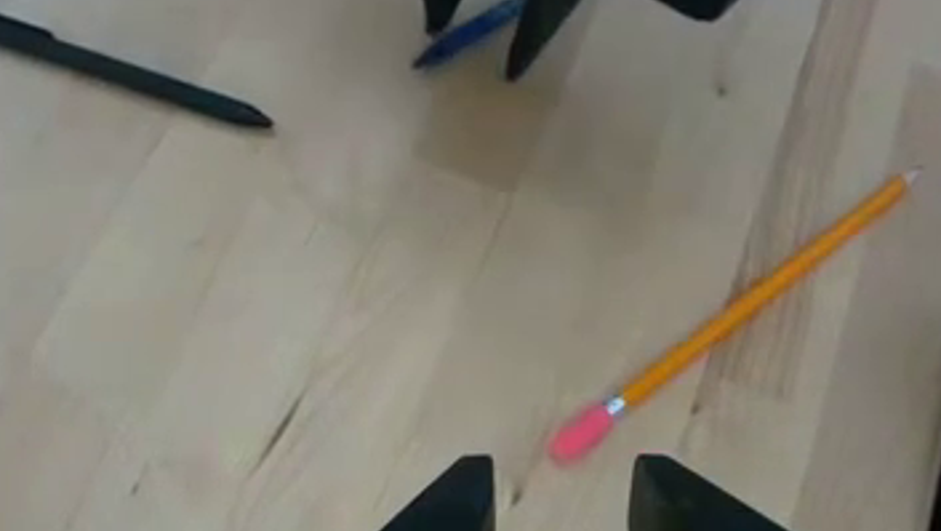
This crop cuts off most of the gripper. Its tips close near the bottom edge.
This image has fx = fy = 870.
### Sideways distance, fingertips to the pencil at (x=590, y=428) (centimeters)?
Right 2.8 centimetres

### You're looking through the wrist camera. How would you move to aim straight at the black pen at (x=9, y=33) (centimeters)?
Left 20.9 centimetres; up 6.1 centimetres

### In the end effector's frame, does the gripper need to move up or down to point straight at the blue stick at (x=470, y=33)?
Up

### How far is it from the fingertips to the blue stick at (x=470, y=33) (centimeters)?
Approx. 31.4 centimetres

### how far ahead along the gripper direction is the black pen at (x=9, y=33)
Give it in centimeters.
Approx. 28.6 centimetres

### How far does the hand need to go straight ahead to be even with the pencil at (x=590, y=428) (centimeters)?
Approx. 19.1 centimetres

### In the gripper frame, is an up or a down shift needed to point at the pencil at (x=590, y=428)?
Down

